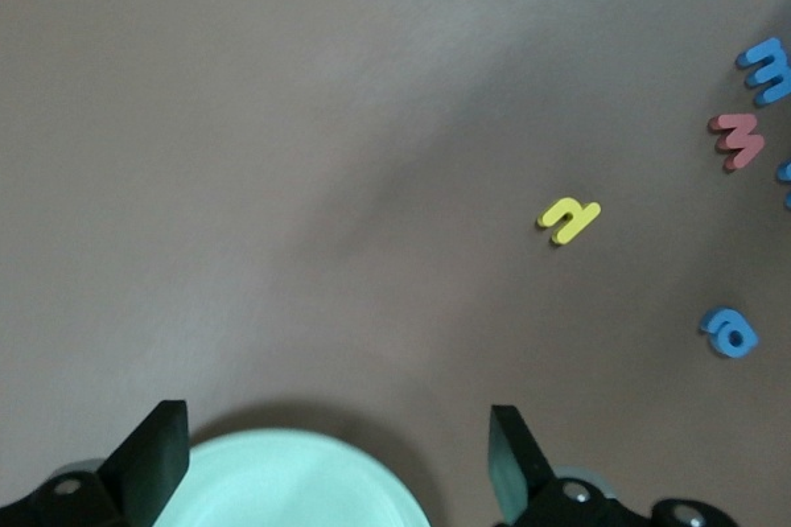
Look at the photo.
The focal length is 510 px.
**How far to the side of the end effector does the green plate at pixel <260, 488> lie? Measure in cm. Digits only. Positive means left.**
5.8

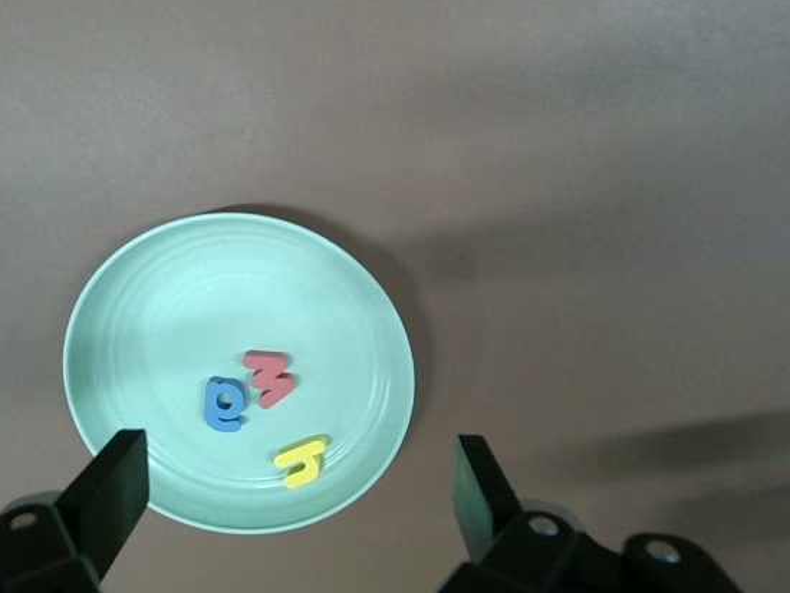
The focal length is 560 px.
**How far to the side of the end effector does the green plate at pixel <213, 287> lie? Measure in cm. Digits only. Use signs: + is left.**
6.2

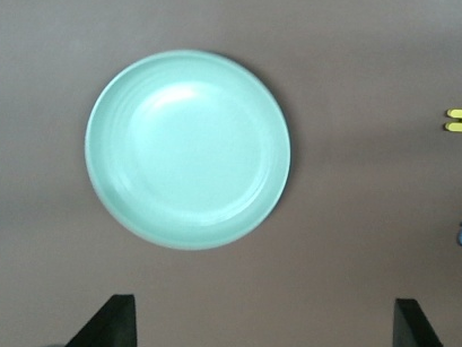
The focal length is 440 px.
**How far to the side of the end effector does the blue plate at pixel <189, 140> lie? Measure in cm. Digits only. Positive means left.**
9.7

